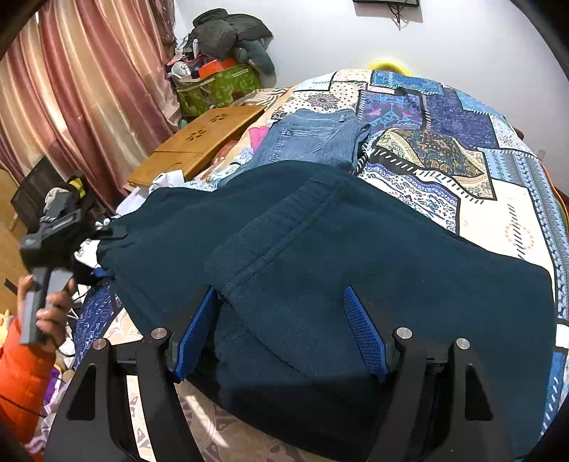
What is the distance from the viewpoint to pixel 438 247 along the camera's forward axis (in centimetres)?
13.8

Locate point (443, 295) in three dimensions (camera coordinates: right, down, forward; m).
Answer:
(0.110, 0.039, 0.112)

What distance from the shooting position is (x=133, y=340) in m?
0.12

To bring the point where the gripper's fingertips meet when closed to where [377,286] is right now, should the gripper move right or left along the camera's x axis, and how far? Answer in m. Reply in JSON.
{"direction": "right", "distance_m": 0.060}

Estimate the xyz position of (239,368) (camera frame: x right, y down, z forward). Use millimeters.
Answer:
(-20, 69, 99)

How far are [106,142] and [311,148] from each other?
4.999 feet

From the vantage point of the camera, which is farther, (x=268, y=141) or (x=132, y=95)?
(x=132, y=95)

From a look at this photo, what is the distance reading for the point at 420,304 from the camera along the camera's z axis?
11.1 centimetres

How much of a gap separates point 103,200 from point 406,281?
1.78 m

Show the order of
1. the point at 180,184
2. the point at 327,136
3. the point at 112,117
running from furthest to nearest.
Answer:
the point at 112,117 → the point at 180,184 → the point at 327,136

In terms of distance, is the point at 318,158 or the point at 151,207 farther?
the point at 151,207

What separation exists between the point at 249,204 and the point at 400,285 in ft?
0.50

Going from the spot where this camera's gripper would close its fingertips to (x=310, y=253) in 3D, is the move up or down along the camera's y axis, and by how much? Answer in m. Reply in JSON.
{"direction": "up", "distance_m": 0.025}

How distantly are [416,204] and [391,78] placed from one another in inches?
22.89

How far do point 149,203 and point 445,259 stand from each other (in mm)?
413

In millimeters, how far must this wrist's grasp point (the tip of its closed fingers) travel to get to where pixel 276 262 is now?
21

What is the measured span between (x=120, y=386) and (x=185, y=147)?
2.453ft

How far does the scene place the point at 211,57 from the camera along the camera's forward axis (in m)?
1.07

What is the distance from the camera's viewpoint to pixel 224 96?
4.153 ft

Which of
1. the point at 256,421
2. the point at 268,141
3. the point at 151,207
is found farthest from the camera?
the point at 268,141

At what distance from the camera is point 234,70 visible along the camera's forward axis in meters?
1.21

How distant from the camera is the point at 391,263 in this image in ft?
0.43

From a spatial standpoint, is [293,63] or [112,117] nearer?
[112,117]

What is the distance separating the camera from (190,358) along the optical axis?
0.223 ft

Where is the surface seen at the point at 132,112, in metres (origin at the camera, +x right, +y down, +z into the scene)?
(-1.064, -0.900, 1.150)

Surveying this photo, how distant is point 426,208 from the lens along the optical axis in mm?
241

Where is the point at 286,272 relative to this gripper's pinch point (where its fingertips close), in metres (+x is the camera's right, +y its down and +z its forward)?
(0.004, -0.014, 0.004)
